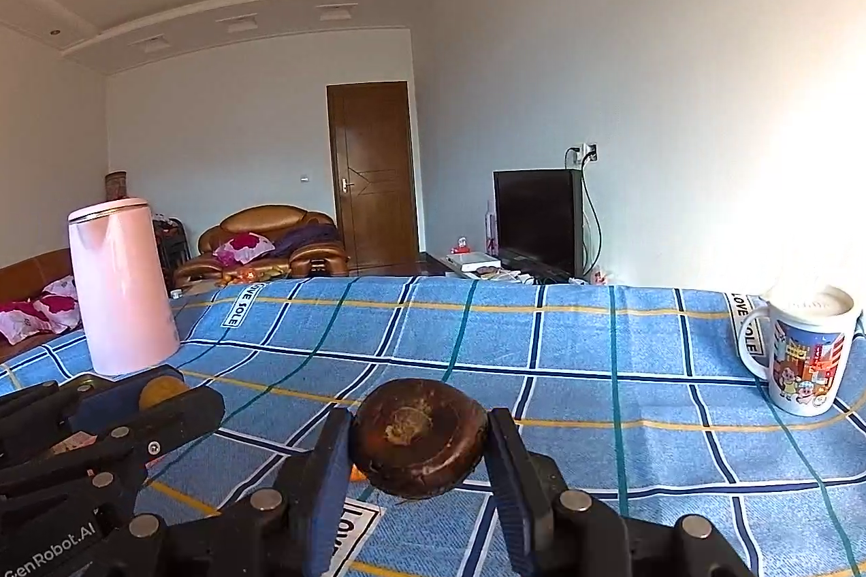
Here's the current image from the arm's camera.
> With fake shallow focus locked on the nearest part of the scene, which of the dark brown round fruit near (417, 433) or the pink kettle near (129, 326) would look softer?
The pink kettle
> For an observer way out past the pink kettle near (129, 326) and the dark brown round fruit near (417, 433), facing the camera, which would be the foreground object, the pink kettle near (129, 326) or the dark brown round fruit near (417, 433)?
The pink kettle
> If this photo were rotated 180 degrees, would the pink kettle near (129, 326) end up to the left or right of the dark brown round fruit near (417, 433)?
Right
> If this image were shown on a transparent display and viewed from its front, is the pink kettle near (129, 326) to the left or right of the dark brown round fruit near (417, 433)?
Left
